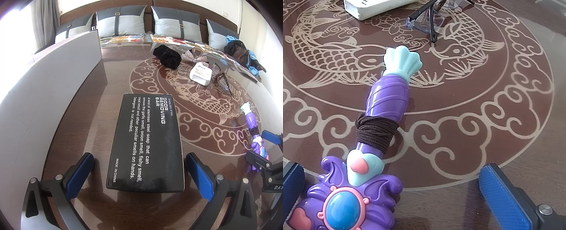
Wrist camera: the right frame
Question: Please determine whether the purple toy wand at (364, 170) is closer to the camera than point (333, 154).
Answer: Yes

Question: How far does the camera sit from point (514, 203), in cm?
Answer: 7.7 cm from the camera.

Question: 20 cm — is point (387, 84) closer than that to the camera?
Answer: Yes

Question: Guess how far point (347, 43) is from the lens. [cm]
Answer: The depth is 16.9 cm.

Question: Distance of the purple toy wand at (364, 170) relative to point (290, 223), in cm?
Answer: Somewhere around 4.8 cm.

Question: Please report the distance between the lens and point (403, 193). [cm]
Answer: The depth is 10.8 cm.

